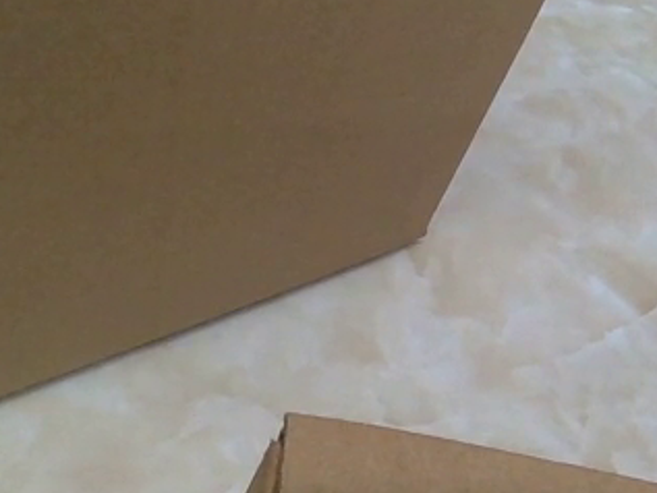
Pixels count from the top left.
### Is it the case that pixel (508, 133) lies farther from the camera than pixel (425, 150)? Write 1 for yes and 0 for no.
1

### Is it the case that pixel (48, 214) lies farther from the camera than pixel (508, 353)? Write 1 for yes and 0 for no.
0

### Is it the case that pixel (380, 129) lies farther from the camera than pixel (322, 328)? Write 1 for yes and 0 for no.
0

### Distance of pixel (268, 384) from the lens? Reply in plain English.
In camera coordinates, pixel (268, 384) has a depth of 10.2 in.

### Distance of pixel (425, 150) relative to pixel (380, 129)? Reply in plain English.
Pixel (380, 129) and pixel (425, 150) are 1.1 in apart.

